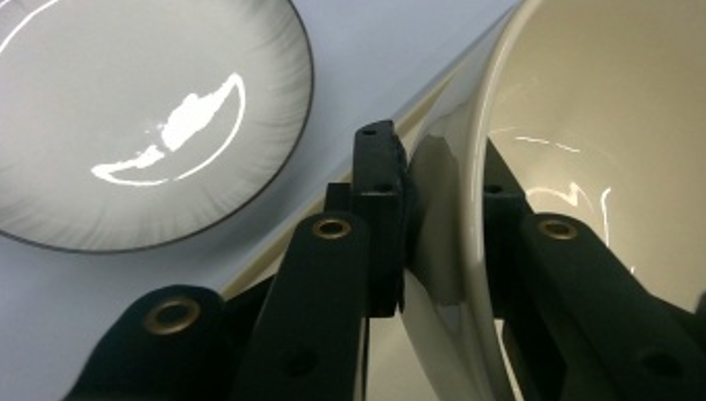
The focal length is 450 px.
### Tell me by how much the point at (231, 61) is farther from the camera than the point at (522, 150).
Options: 9.0 cm | 5.7 cm
9.0 cm

### Distance of the point at (75, 30) relative to the plate at pixel (111, 90)?
Options: 7.8 cm | 3.7 cm
3.7 cm

### the point at (451, 127) vs the point at (231, 113), which is further away
Options: the point at (231, 113) | the point at (451, 127)
the point at (231, 113)

### Order the point at (75, 30) and the point at (648, 121) by distance to the camera: which is closest?
Options: the point at (75, 30) | the point at (648, 121)
the point at (648, 121)

### Work out how far the plate at pixel (111, 90) is from the camera's viewpoint.
Options: 52.6 cm | 24.2 cm
24.2 cm

